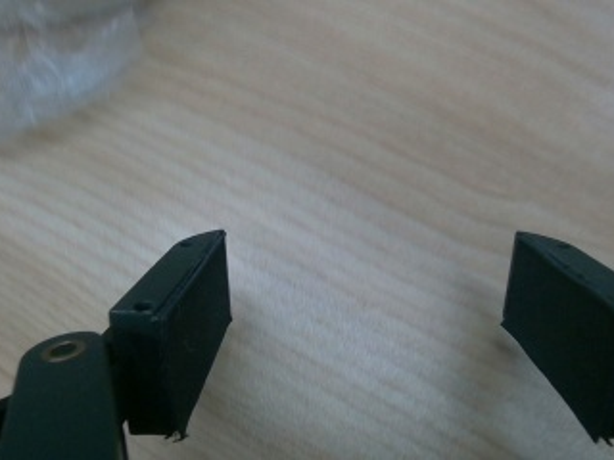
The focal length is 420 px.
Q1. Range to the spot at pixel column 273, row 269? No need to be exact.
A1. The camera is 0.12 m from the spot at pixel column 273, row 269.

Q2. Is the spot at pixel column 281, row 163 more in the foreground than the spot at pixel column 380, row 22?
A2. yep

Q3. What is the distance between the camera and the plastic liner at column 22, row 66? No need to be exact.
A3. About 0.13 m from the camera.

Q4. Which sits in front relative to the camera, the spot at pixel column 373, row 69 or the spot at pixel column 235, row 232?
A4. The spot at pixel column 235, row 232 is in front.

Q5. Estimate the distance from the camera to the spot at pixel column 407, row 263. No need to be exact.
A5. Maybe 0.12 m.

